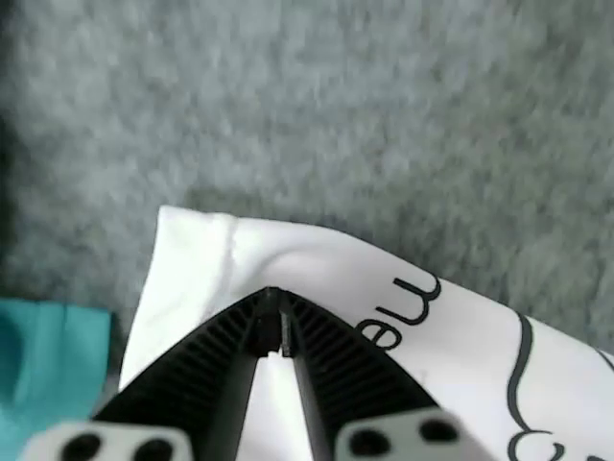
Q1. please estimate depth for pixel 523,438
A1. 13.1 cm

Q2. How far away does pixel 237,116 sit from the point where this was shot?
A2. 9.8 cm

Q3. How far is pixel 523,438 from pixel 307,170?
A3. 10.4 cm

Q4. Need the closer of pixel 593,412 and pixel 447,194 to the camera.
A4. Pixel 447,194

